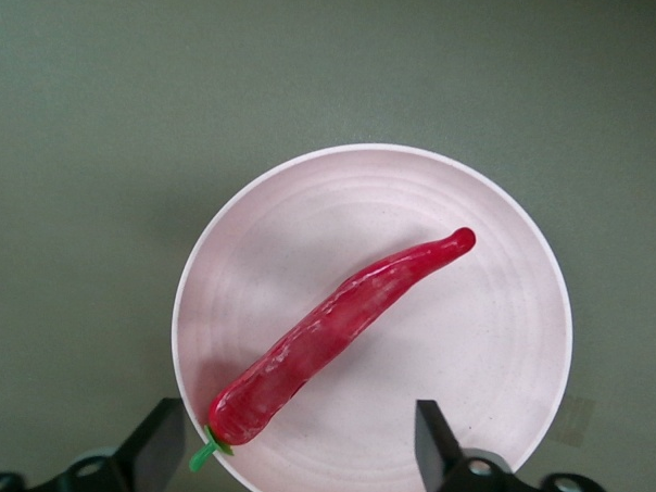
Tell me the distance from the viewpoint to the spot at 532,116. 0.217 m
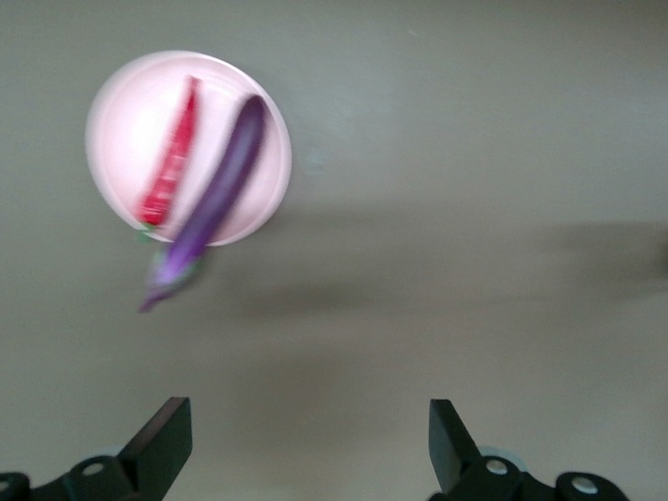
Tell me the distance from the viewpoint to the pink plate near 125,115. 0.418 m
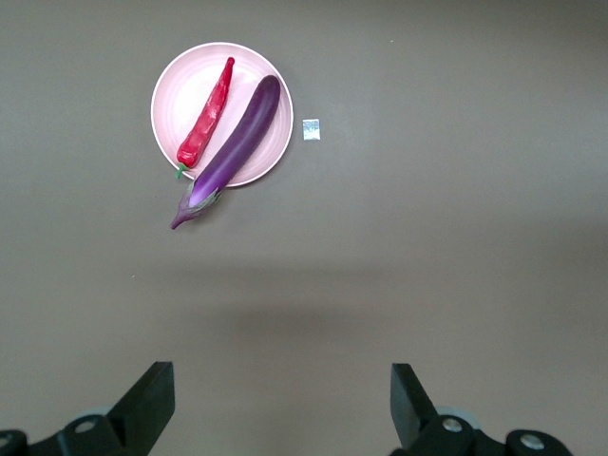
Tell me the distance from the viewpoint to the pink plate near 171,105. 0.524 m
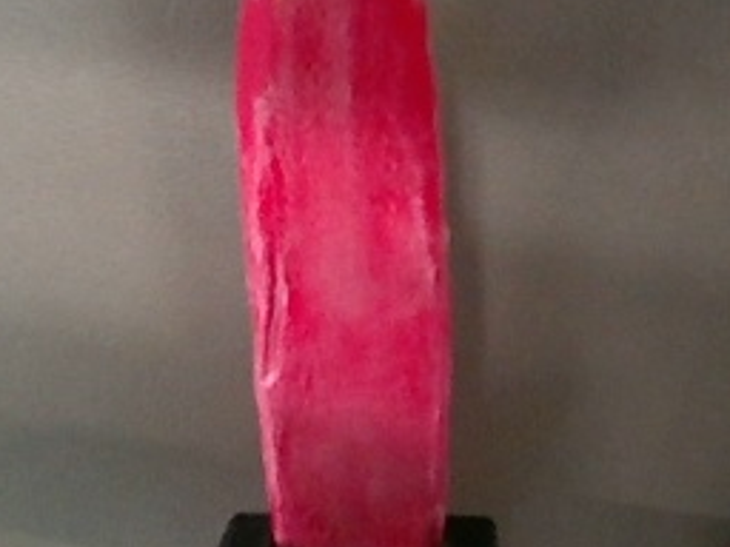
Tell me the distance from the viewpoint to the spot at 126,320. 0.160 m
